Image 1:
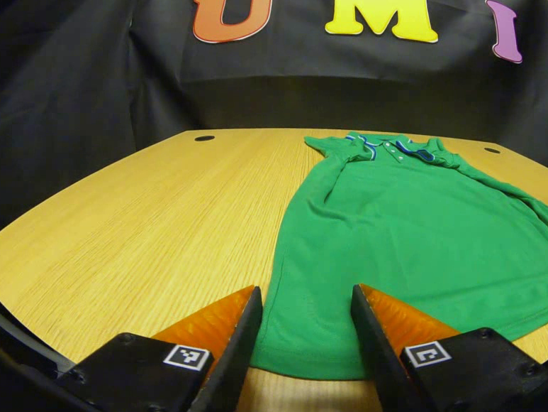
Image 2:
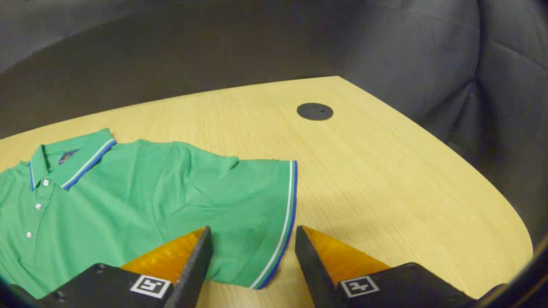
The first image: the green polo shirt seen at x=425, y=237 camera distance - 19.1 centimeters.
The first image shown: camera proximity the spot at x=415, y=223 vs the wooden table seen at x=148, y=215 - The spot at x=415, y=223.
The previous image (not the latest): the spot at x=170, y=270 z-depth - 18.2 centimeters.
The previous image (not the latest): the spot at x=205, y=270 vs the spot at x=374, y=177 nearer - The spot at x=205, y=270.
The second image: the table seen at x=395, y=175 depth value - 20.4 centimeters.
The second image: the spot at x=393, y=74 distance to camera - 36.9 centimeters.
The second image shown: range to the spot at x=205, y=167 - 21.6 centimeters.
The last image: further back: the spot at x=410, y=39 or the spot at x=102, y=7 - The spot at x=410, y=39.
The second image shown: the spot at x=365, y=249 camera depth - 14.6 centimeters.
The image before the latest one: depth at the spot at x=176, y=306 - 14.9 centimeters.
